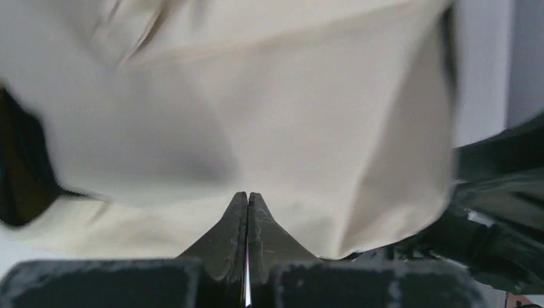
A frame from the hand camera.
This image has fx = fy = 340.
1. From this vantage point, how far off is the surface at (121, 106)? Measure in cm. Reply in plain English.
About 13.8 cm.
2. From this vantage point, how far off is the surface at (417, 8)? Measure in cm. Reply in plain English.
About 20.4 cm.
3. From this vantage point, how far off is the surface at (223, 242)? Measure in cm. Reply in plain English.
About 8.8 cm.
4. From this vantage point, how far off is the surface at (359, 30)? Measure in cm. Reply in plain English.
About 18.5 cm.
